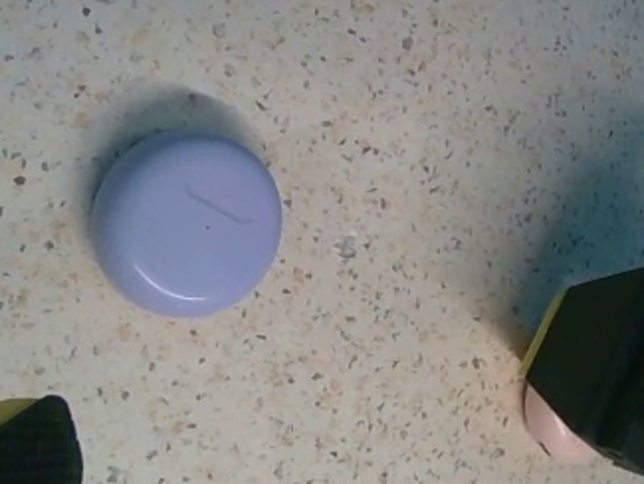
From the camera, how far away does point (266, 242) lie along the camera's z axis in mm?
215

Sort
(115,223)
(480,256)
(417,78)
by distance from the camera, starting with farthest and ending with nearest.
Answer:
1. (480,256)
2. (417,78)
3. (115,223)

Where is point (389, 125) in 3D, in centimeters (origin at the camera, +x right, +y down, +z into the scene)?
(2.3, -3.9, 25.4)

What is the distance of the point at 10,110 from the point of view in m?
0.197

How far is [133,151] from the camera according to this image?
20.1 centimetres

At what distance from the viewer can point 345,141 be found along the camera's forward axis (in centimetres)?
24.6

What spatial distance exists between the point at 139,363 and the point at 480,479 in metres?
0.140

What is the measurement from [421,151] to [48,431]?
182 millimetres

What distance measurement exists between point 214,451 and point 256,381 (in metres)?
0.022

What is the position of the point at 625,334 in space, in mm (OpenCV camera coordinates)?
(96, 29, 237)

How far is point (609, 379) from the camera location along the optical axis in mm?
234

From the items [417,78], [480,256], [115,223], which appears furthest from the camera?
[480,256]

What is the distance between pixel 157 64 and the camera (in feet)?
0.699

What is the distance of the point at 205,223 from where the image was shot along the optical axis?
0.670 ft

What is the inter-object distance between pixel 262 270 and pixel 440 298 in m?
0.082

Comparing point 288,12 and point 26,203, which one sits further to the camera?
point 288,12

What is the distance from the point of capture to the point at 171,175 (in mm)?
199

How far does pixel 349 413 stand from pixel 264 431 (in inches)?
1.20

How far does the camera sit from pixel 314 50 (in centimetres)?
23.7

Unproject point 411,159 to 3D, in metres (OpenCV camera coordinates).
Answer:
(0.030, -0.028, 0.261)

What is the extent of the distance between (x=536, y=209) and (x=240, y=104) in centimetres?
12.9

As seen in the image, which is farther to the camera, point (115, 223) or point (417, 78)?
point (417, 78)
